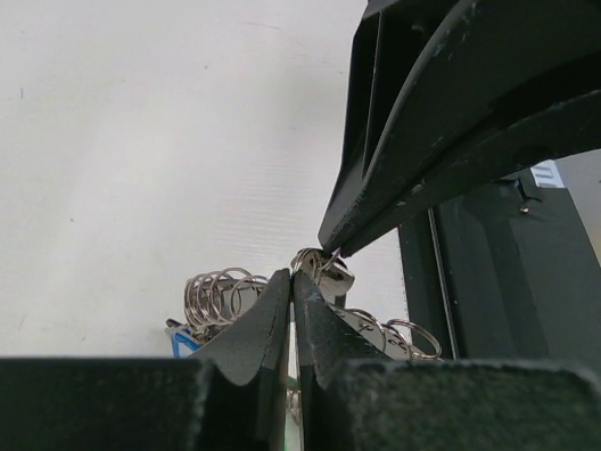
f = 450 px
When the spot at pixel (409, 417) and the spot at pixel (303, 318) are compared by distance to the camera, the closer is the spot at pixel (409, 417).
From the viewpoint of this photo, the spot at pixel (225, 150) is 40.0 cm away.
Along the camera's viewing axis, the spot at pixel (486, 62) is 8.3 cm out.
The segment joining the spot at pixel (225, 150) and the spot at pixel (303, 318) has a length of 31.9 cm.
